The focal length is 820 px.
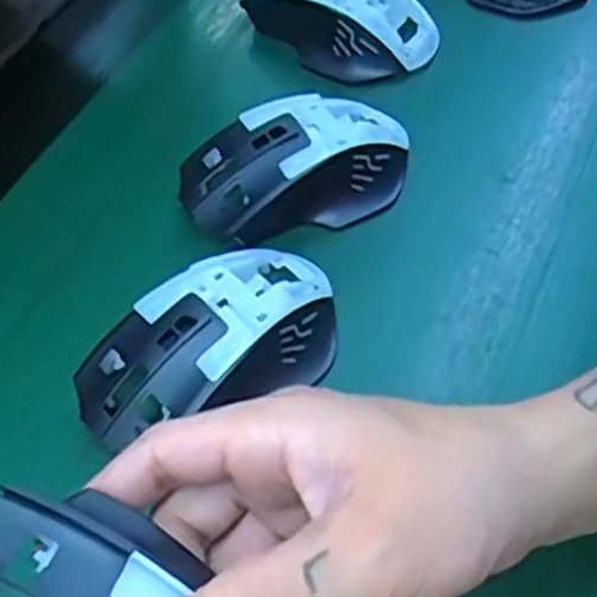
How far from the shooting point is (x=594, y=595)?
0.30 m

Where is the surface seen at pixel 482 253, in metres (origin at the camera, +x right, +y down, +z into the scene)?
(0.086, -0.021, 0.379)

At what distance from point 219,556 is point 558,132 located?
28.2 centimetres

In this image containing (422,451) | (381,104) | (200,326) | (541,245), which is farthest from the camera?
(381,104)

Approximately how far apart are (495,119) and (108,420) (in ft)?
0.82

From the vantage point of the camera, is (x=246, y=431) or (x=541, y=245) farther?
(x=541, y=245)

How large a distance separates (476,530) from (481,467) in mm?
16

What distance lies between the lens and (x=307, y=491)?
0.22 metres

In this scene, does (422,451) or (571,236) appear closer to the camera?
(422,451)

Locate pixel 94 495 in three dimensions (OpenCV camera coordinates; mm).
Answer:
(-58, 56, 237)

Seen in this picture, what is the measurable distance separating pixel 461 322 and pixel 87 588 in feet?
0.67

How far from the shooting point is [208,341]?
321 millimetres

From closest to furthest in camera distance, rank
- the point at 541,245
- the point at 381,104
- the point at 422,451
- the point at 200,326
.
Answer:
the point at 422,451
the point at 200,326
the point at 541,245
the point at 381,104

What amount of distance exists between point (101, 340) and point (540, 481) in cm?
19.1

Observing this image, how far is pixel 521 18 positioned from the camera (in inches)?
18.51

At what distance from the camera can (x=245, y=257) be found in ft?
1.19

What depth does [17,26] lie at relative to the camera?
0.50 meters

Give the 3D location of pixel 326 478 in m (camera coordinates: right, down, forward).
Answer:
(0.007, 0.048, 0.220)

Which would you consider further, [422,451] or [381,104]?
[381,104]

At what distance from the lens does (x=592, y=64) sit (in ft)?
1.48

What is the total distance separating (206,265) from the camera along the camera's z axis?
13.83 inches

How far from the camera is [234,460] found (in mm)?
232

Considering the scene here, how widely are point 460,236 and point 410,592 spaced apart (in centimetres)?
21.7
